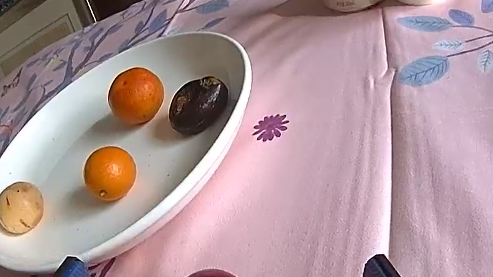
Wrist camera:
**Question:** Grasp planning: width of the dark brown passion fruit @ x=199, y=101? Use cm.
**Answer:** Just about 4.7 centimetres.

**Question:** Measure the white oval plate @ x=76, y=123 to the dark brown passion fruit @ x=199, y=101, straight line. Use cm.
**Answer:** Close to 16.7 centimetres.

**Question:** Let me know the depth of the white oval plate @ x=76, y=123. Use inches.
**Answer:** Depth: 14.1 inches.

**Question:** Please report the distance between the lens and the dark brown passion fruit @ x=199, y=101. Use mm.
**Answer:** Close to 258 millimetres.

